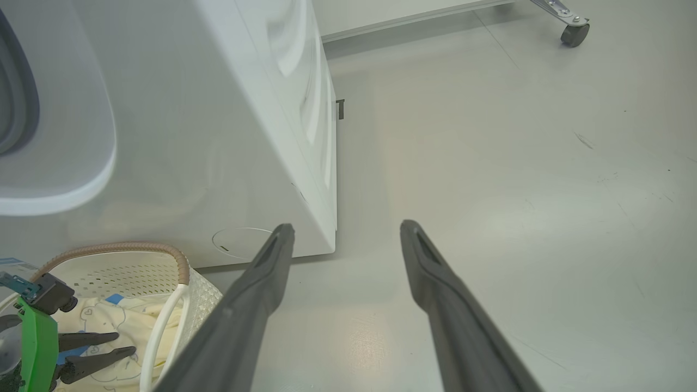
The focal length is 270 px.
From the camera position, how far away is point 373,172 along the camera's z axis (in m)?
0.515

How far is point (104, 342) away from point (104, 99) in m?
0.309

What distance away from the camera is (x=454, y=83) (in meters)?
0.622

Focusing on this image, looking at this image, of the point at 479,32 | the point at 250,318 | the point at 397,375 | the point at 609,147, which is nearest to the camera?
the point at 250,318

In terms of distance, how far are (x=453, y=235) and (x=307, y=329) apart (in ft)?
0.836

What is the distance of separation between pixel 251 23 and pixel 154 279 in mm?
390

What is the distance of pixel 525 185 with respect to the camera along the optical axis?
0.435 m

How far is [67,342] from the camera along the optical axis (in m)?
0.300

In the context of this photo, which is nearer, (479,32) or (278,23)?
(278,23)

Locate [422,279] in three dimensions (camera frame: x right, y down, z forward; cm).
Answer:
(2.4, 2.7, 8.7)

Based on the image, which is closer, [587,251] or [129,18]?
[129,18]

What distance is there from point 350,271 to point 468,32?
2.395 feet

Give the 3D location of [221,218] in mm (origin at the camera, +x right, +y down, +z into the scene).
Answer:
(-145, 28, 310)

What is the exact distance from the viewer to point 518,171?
454mm

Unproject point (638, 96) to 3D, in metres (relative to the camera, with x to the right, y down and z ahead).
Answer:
(0.562, -0.189, 0.490)

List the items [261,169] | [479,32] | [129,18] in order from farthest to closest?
1. [479,32]
2. [261,169]
3. [129,18]

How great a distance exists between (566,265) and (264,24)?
45.8cm

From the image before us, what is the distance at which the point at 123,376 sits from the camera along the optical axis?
298 mm

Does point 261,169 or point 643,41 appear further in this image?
point 643,41

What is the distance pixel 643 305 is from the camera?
1.011 ft

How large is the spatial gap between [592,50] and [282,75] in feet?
2.427

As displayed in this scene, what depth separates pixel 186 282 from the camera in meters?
0.295

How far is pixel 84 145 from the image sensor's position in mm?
236
